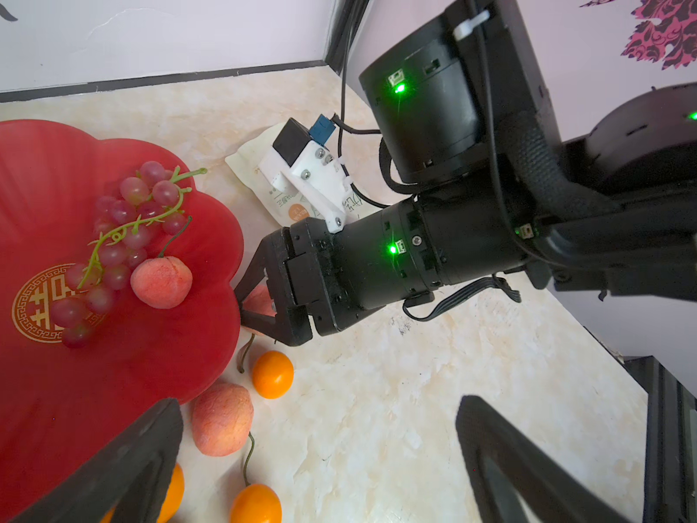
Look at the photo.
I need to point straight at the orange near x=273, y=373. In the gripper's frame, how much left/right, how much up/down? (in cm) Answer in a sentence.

The alignment correction needed for the orange near x=273, y=373 in the tool frame is 3.1 cm to the left and 9.2 cm down.

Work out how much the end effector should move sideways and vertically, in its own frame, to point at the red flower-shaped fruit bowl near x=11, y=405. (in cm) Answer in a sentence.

In the tool frame, pointing the fingers straight at the red flower-shaped fruit bowl near x=11, y=405 calls for a shift of 18.8 cm to the left and 7.6 cm down.

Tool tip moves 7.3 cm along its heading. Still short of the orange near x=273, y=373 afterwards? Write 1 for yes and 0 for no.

1

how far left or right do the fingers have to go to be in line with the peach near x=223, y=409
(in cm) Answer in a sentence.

To line the gripper up with the peach near x=223, y=409, it needs to move 5.9 cm to the left.

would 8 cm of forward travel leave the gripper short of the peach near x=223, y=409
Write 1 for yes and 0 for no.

0

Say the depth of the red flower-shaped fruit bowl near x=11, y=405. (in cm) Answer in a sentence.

From where the picture was taken, the red flower-shaped fruit bowl near x=11, y=405 is about 18.2 cm away.

